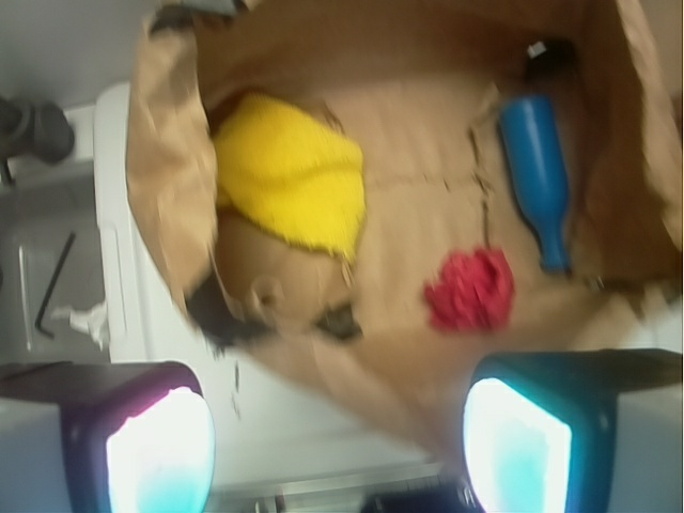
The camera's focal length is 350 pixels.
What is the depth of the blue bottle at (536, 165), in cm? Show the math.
Actual size ≈ 11.1 cm
Endpoints: (522, 98), (559, 272)
Apparent size = sqrt((559 - 522)^2 + (272 - 98)^2) = 178 px
Distance from the camera = focal length * actual size / apparent size = 350 * 11.1 / 178 = 21.8 cm
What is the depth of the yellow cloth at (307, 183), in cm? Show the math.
Actual size ≈ 10.4 cm
Endpoints: (216, 135), (363, 212)
Apparent size = sqrt((363 - 216)^2 + (212 - 135)^2) = 166 px
Distance from the camera = focal length * actual size / apparent size = 350 * 10.4 / 166 = 21.9 cm
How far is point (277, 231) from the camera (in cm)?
22.6
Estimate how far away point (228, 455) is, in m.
0.226
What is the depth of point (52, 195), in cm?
27.6
